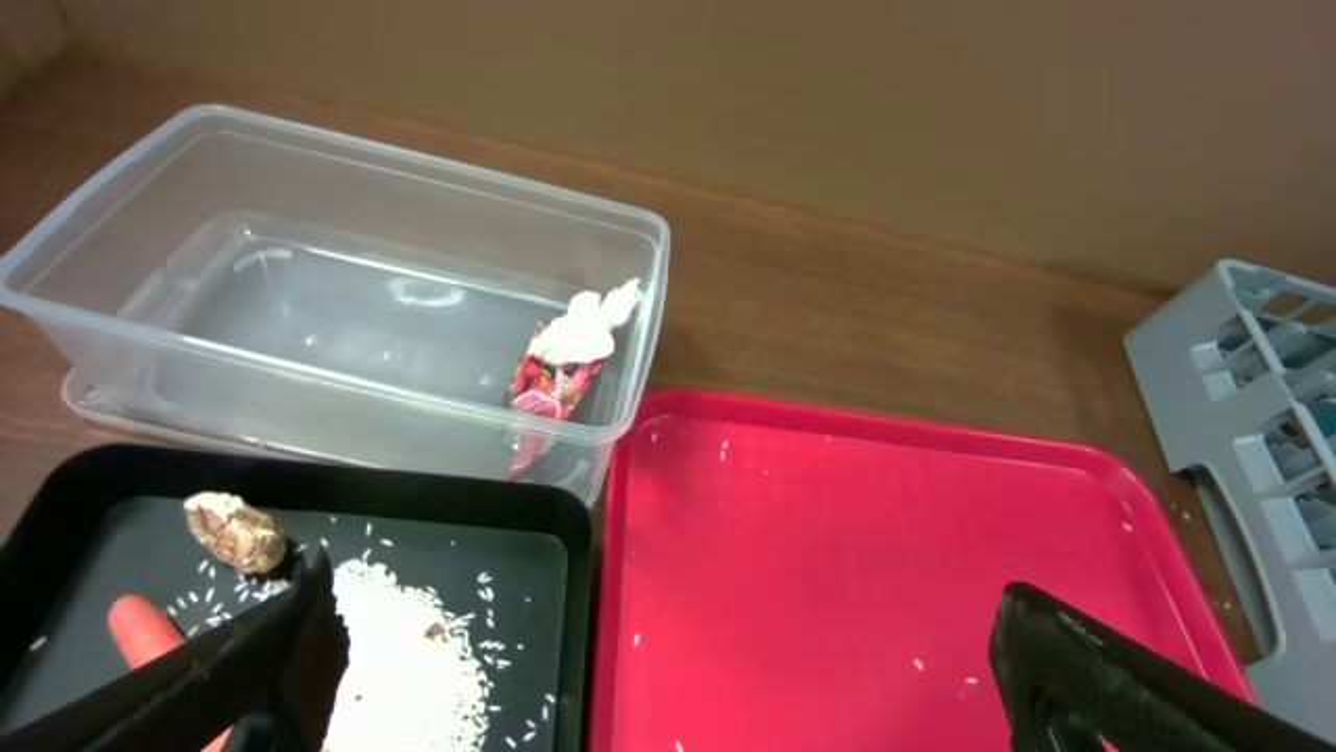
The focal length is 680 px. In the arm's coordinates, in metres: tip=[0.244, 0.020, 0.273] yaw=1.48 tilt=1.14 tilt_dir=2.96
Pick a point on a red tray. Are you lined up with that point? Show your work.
Red tray: pixel (823, 531)
Spot straight below the gripper: below the picture
Gap right in the picture ≈ 0.159 m
Gap up in the picture ≈ 0.166 m
Picture right, in the arm's axes = (cos(yaw), sin(yaw)) = (cos(1.48), sin(1.48)) = (0.091, 0.996)
Picture up, in the arm's axes = (-sin(yaw), cos(yaw)) = (-0.996, 0.091)
Move = gap right · picture right + gap up · picture up = 0.159 · (0.091, 0.996) + 0.166 · (-0.996, 0.091) = (-0.151, 0.173) m
New position = tip + move = (0.244, 0.020) + (-0.151, 0.173) = (0.093, 0.193) m
Distance to move = √((-0.151)² + 0.173²) = 0.230 m
Lined up (within 0.02 m)? 0.230 ≥ 0.02, so no
